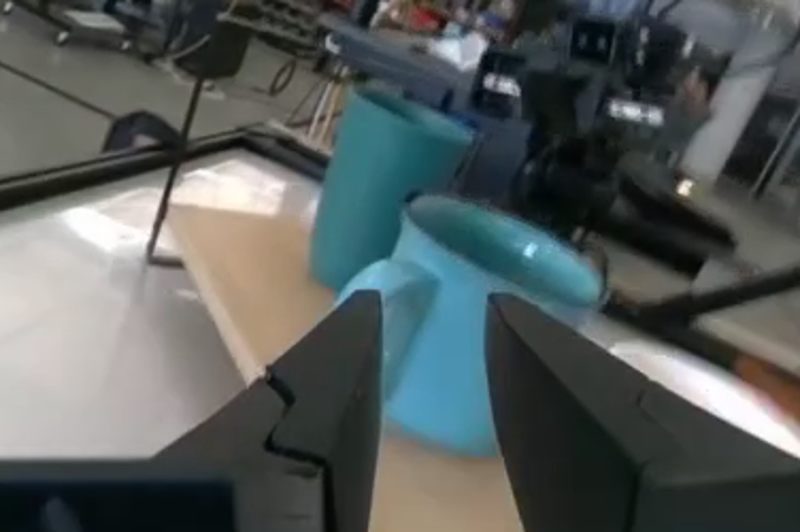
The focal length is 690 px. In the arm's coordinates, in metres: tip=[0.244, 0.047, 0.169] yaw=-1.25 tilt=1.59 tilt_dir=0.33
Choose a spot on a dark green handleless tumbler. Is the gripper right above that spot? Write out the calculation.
Dark green handleless tumbler: pixel (403, 147)
Where the gripper would land: below the image
Gap right in the image ≈ 0.021 m
Gap up in the image ≈ 0.285 m
Image right, in the arm's axes = (cos(yaw), sin(yaw)) = (cos(-1.25), sin(-1.25)) = (0.315, -0.949)
Image up, in the arm's axes = (-sin(yaw), cos(yaw)) = (0.949, 0.315)
Move = gap right × image right + gap up × image up = 0.021 × (0.315, -0.949) + 0.285 × (0.949, 0.315) = (0.277, 0.070) m
New position = tip + move = (0.244, 0.047) + (0.277, 0.070) = (0.521, 0.117) m
Distance to move = √(0.277² + 0.070²) = 0.286 m
Lined up (within 0.02 m)? 0.286 ≥ 0.02, so no
